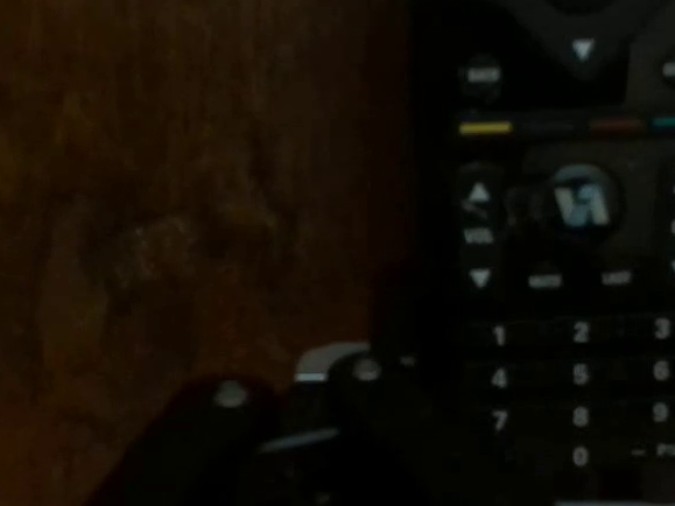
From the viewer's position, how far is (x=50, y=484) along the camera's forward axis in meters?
0.183

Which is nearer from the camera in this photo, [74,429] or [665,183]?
[665,183]

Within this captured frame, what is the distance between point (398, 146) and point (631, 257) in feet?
0.160

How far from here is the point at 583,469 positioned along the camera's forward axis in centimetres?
15.0

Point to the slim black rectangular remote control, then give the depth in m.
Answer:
(578, 121), 0.137 m

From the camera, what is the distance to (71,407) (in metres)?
0.178

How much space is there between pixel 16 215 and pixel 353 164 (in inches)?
2.54

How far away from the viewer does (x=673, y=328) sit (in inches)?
5.68

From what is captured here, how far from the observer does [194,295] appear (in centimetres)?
17.2

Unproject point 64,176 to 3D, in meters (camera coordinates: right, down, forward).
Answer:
(-0.051, -0.015, 0.166)

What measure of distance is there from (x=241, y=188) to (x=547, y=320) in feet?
0.207

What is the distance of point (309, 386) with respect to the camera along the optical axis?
0.130 m

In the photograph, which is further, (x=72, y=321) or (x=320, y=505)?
(x=72, y=321)

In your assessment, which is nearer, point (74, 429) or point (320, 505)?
point (320, 505)

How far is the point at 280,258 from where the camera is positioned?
0.170 metres

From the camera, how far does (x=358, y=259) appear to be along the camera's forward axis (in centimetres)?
17.0

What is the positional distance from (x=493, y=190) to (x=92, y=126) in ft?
0.251

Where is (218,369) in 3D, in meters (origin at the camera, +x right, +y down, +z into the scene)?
(-0.024, 0.023, 0.176)
